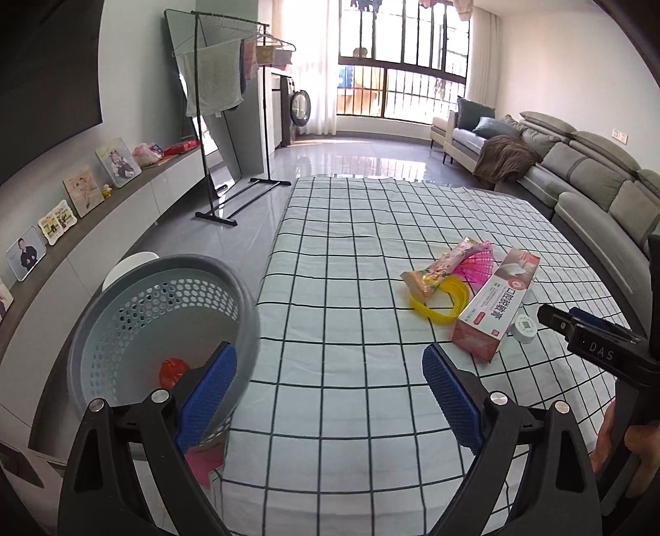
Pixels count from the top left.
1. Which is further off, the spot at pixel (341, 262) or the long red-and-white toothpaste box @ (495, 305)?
The spot at pixel (341, 262), by depth.
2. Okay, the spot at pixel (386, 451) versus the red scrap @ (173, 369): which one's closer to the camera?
The spot at pixel (386, 451) is closer to the camera.
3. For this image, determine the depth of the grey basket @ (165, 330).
Roughly 341 mm from the viewpoint.
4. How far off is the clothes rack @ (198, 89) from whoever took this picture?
It's 809 mm away.
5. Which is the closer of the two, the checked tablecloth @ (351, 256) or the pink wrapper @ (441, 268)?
the pink wrapper
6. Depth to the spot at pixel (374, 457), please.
Estimated at 158 mm.
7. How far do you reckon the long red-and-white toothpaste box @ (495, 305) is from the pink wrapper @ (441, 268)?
77 mm
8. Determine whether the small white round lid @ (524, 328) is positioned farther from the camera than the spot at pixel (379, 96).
No.
